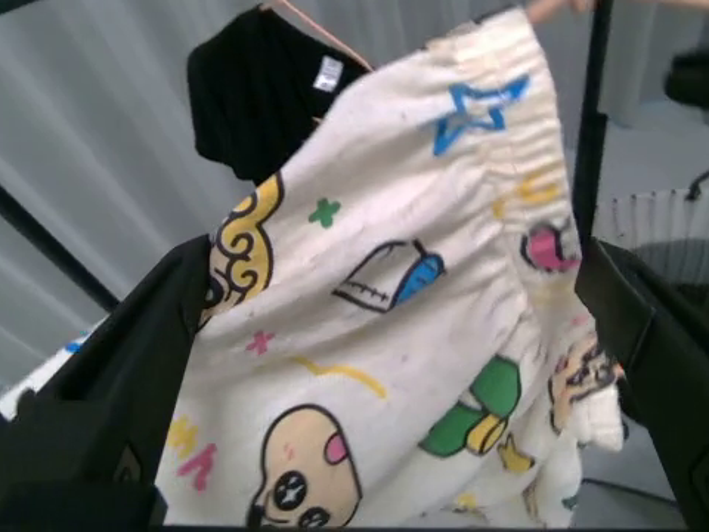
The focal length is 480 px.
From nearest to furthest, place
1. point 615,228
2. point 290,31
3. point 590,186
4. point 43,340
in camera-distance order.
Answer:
1. point 290,31
2. point 590,186
3. point 615,228
4. point 43,340

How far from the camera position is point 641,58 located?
1547 mm

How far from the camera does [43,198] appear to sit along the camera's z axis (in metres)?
1.21

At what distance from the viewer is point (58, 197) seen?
4.028 feet

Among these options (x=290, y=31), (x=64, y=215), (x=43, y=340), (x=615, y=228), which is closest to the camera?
(x=290, y=31)

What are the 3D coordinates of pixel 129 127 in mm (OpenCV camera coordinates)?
(-561, -345, 1204)

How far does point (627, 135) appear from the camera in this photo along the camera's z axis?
1645 mm

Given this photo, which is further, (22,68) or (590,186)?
(22,68)

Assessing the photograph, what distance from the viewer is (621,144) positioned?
64.15 inches

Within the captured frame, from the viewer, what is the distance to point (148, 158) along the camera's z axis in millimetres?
1274

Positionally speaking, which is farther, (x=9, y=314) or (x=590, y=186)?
(x=9, y=314)

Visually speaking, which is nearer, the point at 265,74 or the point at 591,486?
the point at 265,74

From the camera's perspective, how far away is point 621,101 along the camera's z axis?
1.68 m

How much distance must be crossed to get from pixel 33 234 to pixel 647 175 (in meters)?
1.65

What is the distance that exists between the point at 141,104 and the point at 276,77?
818mm

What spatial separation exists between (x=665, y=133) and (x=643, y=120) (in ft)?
0.32

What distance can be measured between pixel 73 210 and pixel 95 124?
0.820 ft

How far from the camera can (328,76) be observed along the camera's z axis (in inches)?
18.31

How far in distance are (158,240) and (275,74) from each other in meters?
1.05

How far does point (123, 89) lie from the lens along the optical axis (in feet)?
3.73

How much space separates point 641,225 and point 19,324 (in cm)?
168.1

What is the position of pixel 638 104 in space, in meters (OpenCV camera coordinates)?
(1.026, -0.583, 1.708)

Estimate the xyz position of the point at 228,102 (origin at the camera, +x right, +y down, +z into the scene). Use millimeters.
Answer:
(-154, -200, 590)
